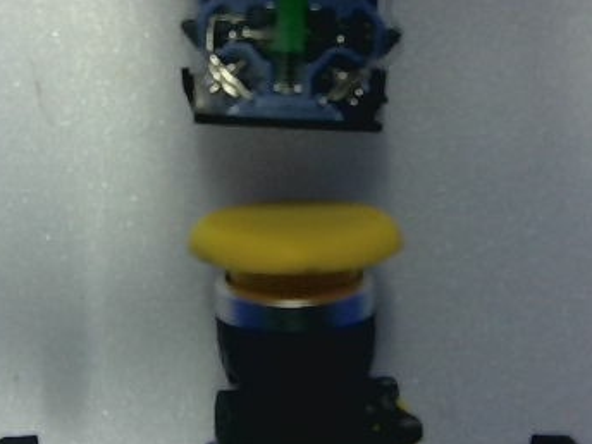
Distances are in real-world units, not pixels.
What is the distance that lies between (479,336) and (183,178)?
0.231 ft

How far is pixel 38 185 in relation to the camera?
0.159 meters

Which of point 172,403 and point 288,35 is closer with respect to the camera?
point 288,35

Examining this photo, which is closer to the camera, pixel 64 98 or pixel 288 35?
pixel 288 35

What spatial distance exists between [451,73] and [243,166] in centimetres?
4.6

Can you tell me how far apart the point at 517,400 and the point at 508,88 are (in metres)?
0.066

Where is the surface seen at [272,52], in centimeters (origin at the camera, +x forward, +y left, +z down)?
(13.2, 0.4, -2.8)

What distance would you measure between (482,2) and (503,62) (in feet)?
0.042

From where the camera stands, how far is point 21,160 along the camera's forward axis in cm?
15.8

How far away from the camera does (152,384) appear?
16.8 cm

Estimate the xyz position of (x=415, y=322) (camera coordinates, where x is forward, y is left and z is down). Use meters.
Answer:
(0.172, -0.025, 0.021)

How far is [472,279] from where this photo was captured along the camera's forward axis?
0.562ft

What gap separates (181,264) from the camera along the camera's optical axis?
164 millimetres

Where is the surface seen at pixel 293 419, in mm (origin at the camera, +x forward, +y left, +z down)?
(145, 1, 35)

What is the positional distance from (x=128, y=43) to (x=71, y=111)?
0.058ft

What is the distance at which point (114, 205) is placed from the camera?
16.1cm

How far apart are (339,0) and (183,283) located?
0.220 feet

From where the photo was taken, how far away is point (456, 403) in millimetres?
175

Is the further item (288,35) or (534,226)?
(534,226)

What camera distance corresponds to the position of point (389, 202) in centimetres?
16.7

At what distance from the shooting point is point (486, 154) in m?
0.167
